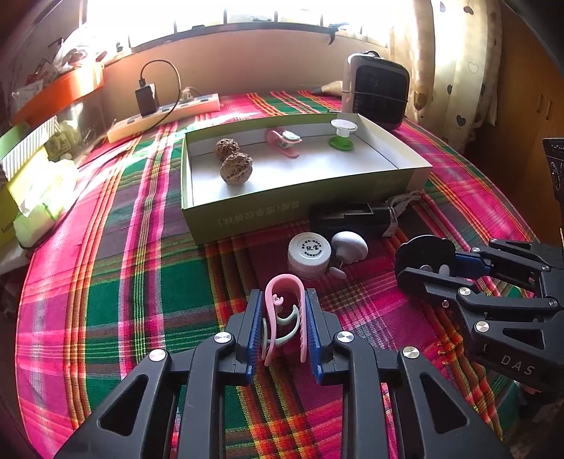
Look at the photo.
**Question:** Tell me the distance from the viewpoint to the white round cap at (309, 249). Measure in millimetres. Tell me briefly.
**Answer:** Around 132 mm.

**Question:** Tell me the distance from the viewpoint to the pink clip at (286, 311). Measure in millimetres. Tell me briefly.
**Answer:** Around 118 mm.

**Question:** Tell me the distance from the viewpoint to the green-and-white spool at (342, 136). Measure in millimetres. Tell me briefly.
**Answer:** Around 241 mm.

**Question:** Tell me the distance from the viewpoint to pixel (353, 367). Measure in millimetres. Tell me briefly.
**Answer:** Around 61 mm.

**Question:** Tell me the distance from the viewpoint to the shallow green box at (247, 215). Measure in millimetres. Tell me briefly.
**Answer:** Around 147 mm.

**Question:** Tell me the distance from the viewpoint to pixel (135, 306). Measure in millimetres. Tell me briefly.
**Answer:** Around 120 mm.

